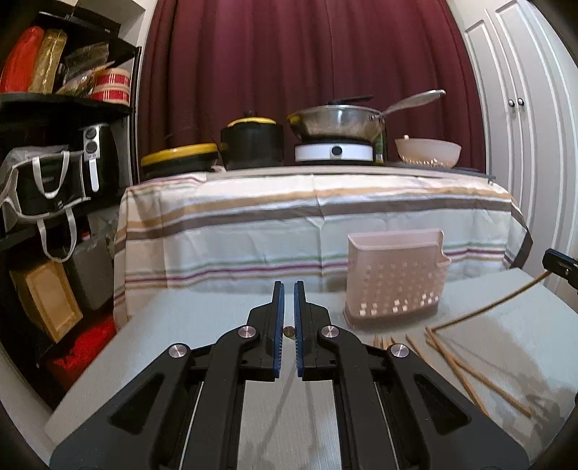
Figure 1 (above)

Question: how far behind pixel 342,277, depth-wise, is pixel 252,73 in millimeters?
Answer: Approximately 326 mm

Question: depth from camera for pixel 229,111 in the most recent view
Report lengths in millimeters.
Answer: Approximately 885 mm

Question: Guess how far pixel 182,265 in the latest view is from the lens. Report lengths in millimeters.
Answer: Approximately 534 mm

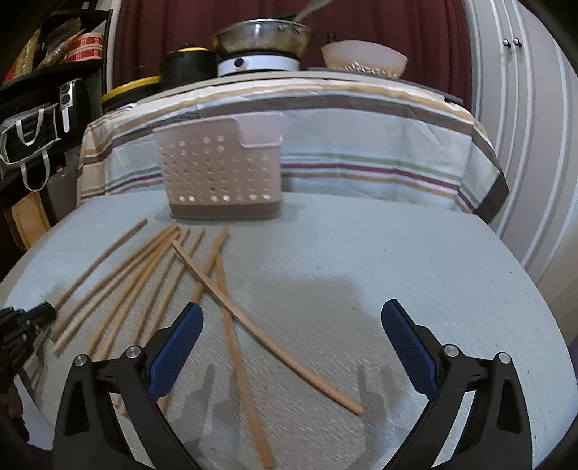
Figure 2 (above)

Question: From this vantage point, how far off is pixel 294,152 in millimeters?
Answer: Approximately 431 mm

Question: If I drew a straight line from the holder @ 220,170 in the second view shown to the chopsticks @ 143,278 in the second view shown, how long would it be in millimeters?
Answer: Approximately 166 mm

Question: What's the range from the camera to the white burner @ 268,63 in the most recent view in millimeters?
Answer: Approximately 431 mm

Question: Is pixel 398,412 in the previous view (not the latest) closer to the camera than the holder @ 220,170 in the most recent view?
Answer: Yes

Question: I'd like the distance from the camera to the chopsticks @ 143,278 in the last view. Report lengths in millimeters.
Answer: Approximately 199 mm

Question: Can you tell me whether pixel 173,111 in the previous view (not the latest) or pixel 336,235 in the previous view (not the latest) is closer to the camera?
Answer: Pixel 336,235 in the previous view (not the latest)

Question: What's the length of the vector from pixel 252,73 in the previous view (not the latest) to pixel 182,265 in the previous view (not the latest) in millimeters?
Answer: Approximately 909 mm

